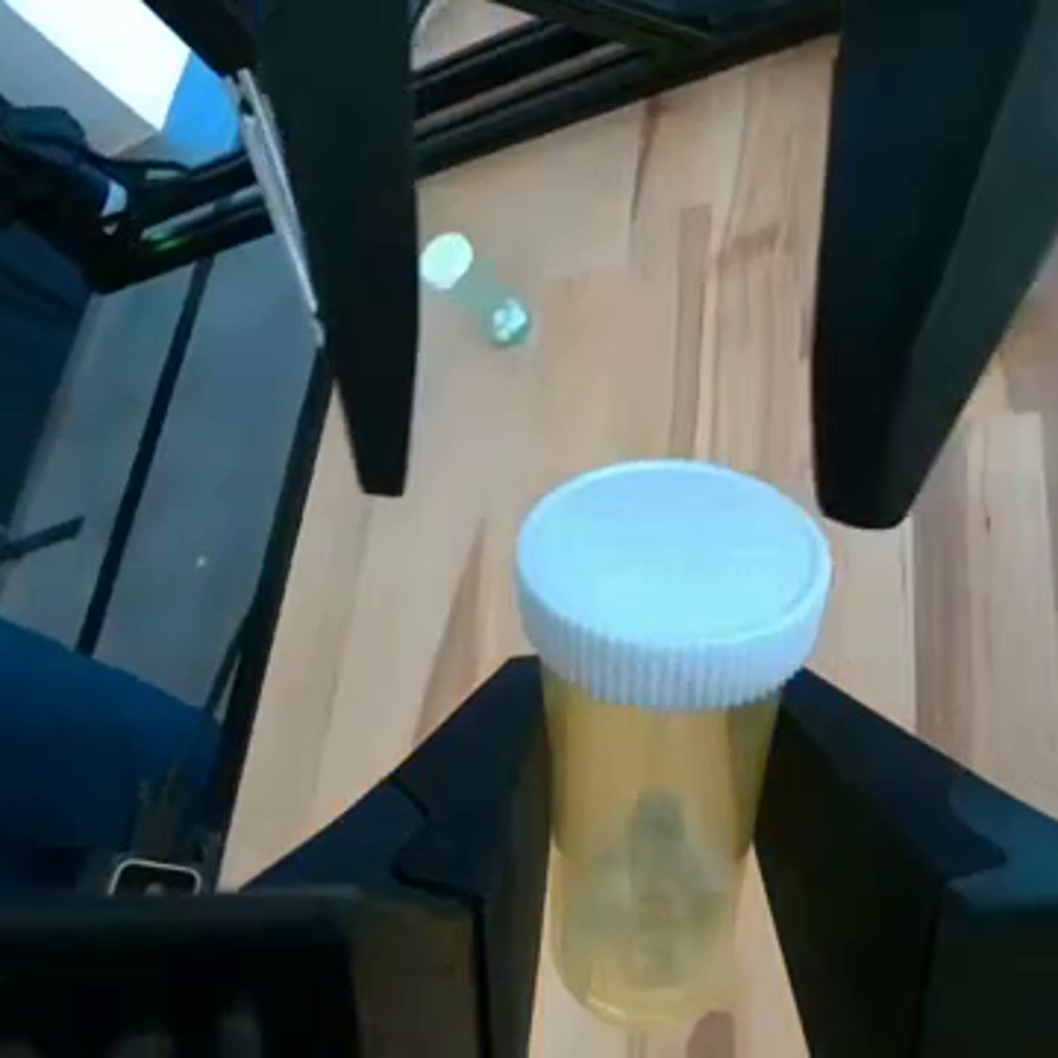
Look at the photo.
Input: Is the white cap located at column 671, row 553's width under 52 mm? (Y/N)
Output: Y
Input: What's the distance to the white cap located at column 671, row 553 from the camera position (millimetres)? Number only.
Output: 83
